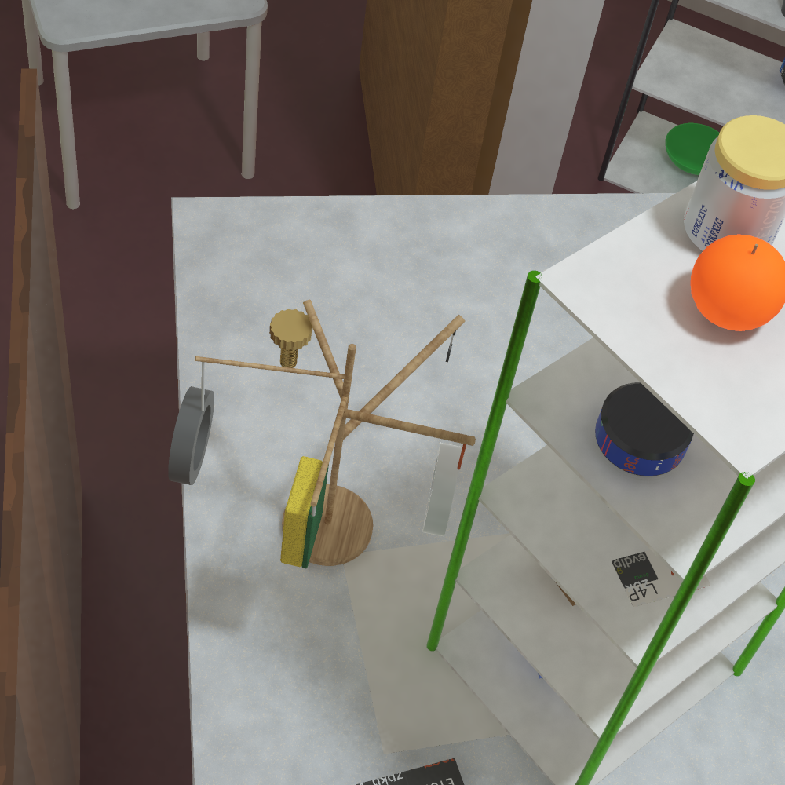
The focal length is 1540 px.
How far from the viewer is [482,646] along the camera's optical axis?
6.050ft

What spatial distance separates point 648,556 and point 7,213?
6.718 feet

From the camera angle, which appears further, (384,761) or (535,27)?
(535,27)

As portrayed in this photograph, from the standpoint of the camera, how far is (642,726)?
1.805 m

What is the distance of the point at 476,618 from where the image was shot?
1866 mm

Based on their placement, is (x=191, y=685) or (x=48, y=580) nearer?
(x=191, y=685)

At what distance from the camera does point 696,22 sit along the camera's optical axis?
380.5 cm

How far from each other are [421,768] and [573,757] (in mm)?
186

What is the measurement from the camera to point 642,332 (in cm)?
126.8

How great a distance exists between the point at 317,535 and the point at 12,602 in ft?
1.470

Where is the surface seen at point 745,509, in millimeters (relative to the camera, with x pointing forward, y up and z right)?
(1382, -104, 316)

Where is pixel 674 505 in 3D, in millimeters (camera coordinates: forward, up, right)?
(1377, -100, 252)

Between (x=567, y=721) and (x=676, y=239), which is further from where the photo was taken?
(x=567, y=721)

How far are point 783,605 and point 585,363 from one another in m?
0.447

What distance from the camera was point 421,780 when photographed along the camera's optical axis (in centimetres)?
170.6

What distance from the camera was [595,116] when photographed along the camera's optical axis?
357.0 centimetres

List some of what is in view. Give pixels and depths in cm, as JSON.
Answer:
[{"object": "bolt", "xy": [290, 334], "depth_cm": 171.7}]

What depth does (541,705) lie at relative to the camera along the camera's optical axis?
5.930 feet
